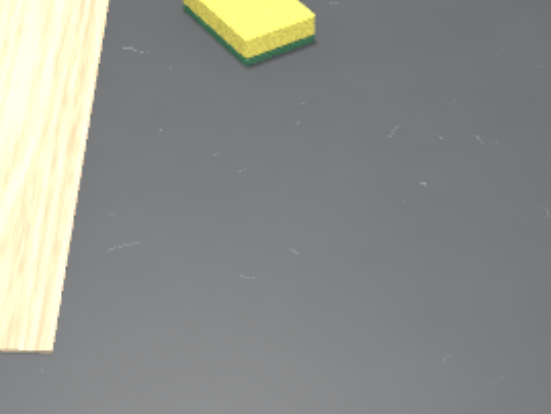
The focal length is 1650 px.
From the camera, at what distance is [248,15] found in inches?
49.31

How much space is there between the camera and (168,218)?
1.11 m

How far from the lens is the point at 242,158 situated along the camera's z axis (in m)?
1.16

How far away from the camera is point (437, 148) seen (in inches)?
46.05
